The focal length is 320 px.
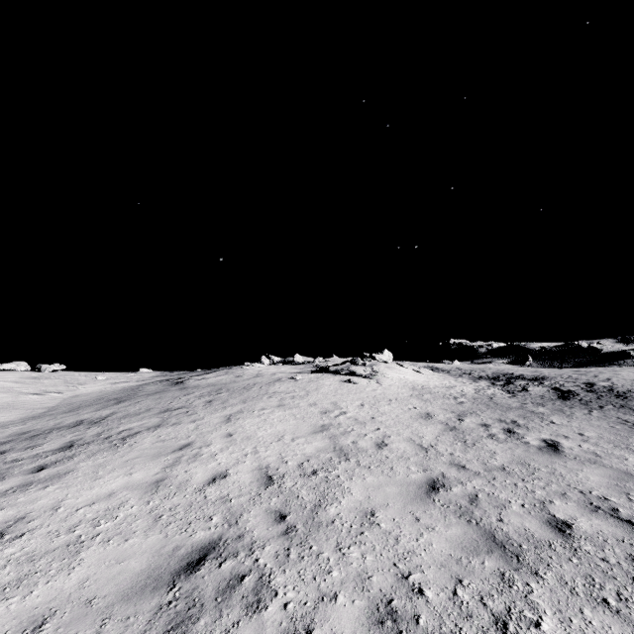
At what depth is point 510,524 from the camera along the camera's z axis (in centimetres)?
469

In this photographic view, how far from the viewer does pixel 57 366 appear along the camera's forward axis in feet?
71.8

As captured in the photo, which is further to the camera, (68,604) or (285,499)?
(285,499)

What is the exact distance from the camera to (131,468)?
6.85 metres

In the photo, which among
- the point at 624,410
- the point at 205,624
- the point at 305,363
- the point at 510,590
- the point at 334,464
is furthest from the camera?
the point at 305,363

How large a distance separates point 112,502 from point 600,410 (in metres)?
15.0

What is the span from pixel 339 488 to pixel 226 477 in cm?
232

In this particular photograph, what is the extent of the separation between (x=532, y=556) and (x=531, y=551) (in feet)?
0.34

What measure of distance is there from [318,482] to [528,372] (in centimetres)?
2631

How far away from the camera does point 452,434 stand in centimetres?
927

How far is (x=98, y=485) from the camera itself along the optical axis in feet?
20.1

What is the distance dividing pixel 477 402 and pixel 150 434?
12671 millimetres

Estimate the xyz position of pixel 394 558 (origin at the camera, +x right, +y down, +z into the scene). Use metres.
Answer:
(0.99, 3.06, 4.02)

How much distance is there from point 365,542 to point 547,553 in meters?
2.30

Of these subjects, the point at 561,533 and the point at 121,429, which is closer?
the point at 561,533

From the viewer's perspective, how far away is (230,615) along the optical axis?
10.7 feet

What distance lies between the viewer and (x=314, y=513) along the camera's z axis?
5.11 meters

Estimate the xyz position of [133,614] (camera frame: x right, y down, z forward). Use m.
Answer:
(-1.93, 3.13, 3.33)

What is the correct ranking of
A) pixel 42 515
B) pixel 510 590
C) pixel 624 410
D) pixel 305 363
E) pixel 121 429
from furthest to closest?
pixel 305 363
pixel 624 410
pixel 121 429
pixel 42 515
pixel 510 590

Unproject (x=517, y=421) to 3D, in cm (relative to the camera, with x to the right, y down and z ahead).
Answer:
(662, 345, 1046)

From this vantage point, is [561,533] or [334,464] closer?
[561,533]

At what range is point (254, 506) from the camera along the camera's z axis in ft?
17.7

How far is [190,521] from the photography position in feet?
16.4
